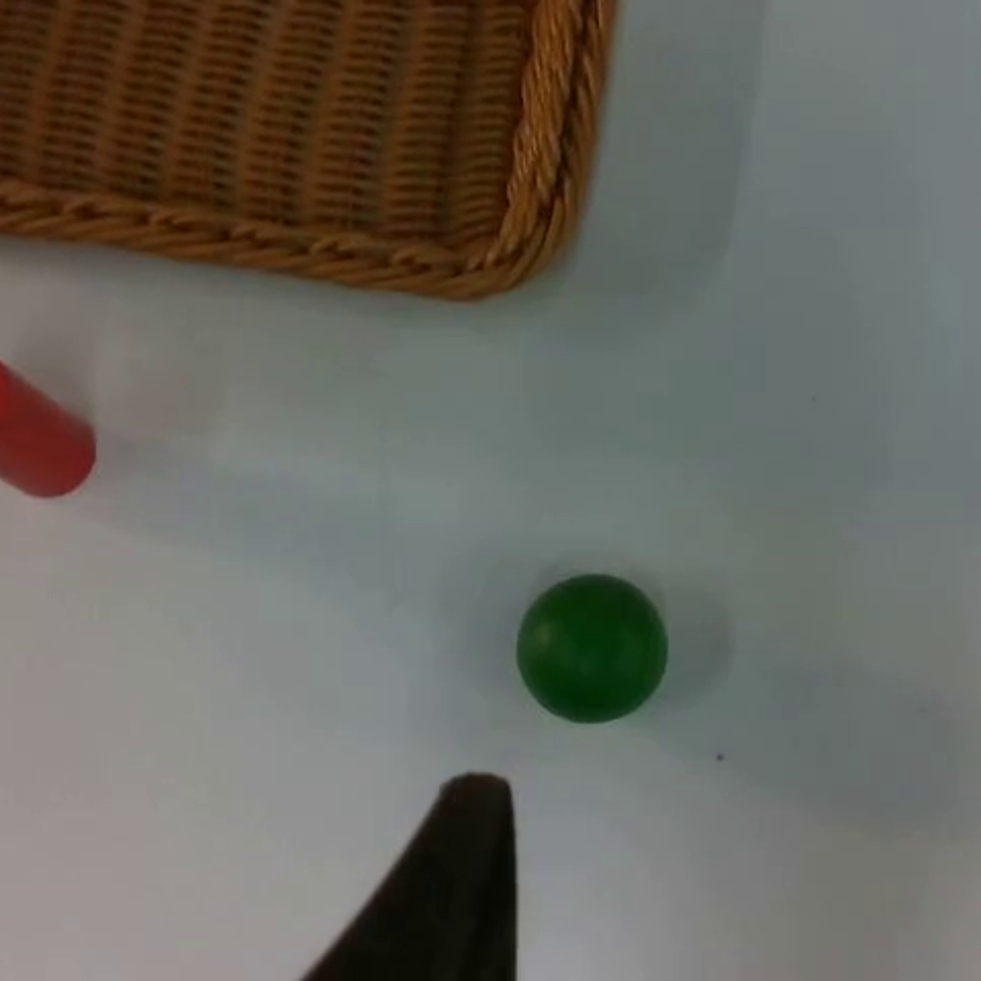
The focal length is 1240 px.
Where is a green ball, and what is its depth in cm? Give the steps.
Location: (595, 650)
Opposite edges: (516, 648), (667, 648)
Apparent span = 667 − 516 = 151 px
Real span ≈ 4.4 cm
Distance from the camera = focal length × real span ÷ apparent span = 1240 × 4.4 ÷ 151 = 36.1 cm
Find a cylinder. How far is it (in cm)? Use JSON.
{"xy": [5, 424], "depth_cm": 35.8}
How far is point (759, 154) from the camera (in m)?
0.431
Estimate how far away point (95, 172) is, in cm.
42.5
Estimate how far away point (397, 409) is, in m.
0.411
